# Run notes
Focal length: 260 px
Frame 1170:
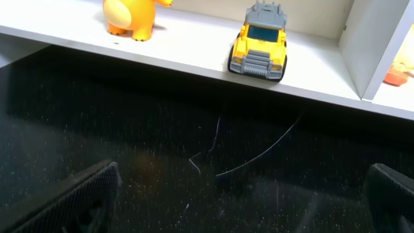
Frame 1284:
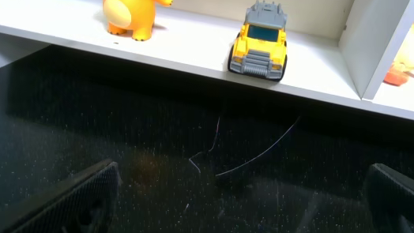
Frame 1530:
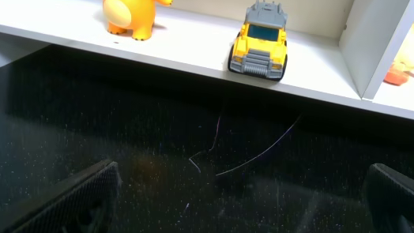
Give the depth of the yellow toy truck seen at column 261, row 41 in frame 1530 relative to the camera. Around 10.5 inches.
